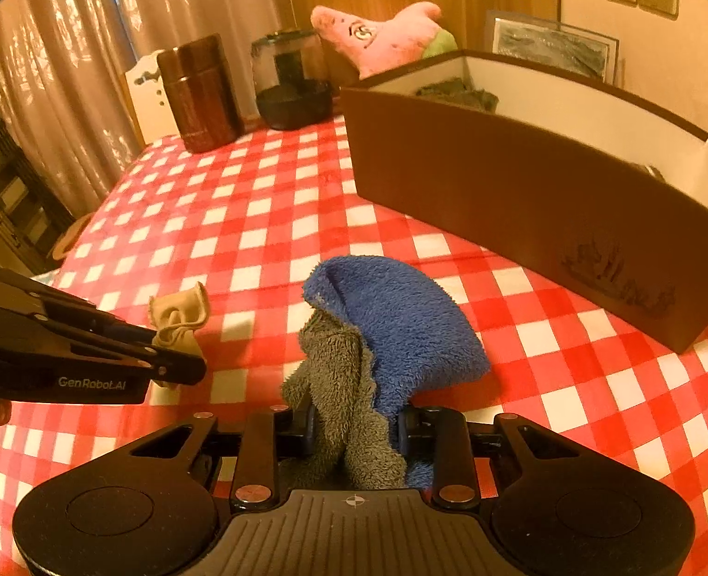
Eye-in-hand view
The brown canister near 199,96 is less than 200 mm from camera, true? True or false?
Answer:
false
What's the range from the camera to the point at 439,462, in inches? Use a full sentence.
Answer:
Relative to the camera, the point at 439,462 sits at a depth of 2.6 in.
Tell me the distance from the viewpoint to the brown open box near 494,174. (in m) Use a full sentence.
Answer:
From the viewpoint of this photo, the brown open box near 494,174 is 0.220 m away.
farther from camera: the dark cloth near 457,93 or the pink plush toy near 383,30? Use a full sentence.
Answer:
Measured from the camera, the farther of the dark cloth near 457,93 and the pink plush toy near 383,30 is the pink plush toy.
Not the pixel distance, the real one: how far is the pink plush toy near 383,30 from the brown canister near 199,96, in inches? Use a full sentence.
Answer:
A straight line from the pink plush toy near 383,30 to the brown canister near 199,96 would be 11.7 in long.
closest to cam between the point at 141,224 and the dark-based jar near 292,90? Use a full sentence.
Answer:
Comparing how far the point at 141,224 and the dark-based jar near 292,90 are from the camera, the nearer is the point at 141,224.
